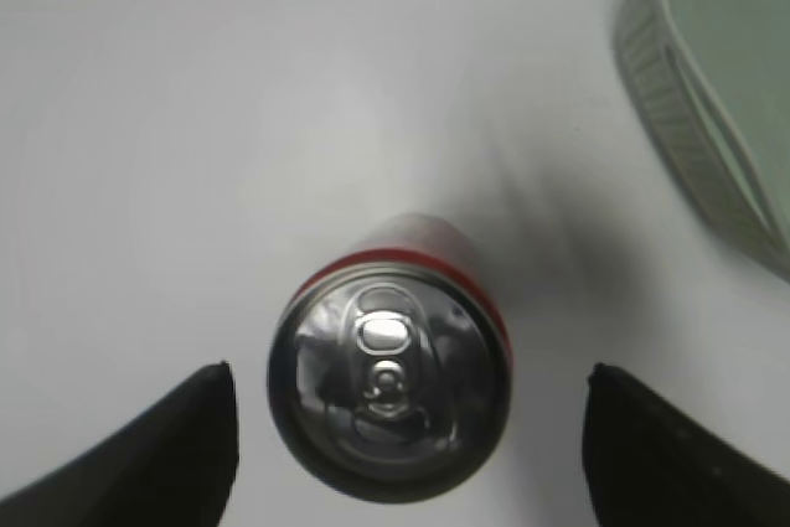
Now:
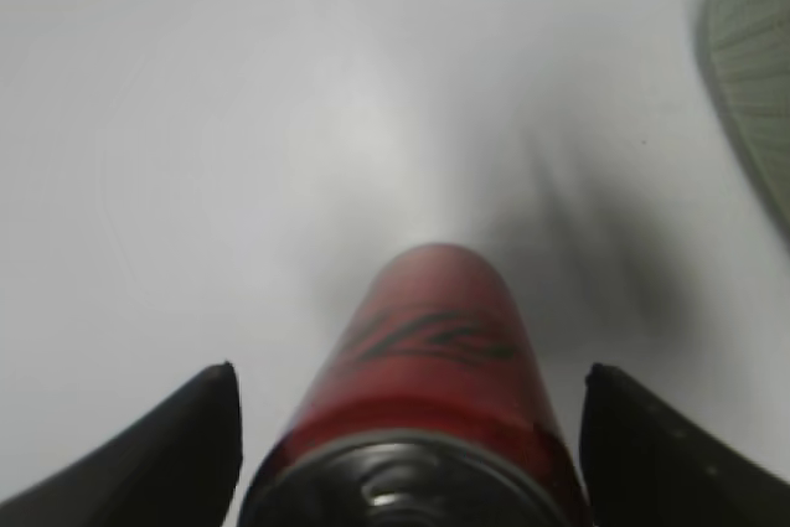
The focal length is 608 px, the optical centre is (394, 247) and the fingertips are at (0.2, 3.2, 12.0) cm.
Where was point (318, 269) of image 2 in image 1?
[315, 238]
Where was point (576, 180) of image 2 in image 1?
[524, 162]
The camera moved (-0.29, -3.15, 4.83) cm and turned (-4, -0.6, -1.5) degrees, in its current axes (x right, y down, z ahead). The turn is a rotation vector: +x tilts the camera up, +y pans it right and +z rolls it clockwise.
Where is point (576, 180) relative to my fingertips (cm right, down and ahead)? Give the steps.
Match in image 1: (524, 162)
Lens distortion: small
With the camera's turn undone = (524, 162) rotated by (4, 0.6, 1.5) degrees = (535, 122)
Disparity in y = 122 - 180 = -58 px
Pixels from centre = 122 - 247 = -125 px
Depth = (focal length * move down - pixels from centre * move ahead) / disparity = (608 * (-3.15) - (-125) * 4.83) / (-58) = (-1915.2 - (-603.75)) / (-58) = -1311.45 / (-58) = 22.6 cm
Right of the camera = (x - centre x) * depth / focal length = (576 - 394) * 22.6 / 608 = 6.8 cm
Down from the camera = (y - centre y) * depth / focal length = (180 - 247) * 22.6 / 608 = -2.5 cm
Offset = (right, down, depth) - fingertips = (6.8, -2.5, 22.6) - (0.2, 3.2, 12.0) = (6.6, -5.7, 10.6) cm
Would the fingertips close on that exact spot? no
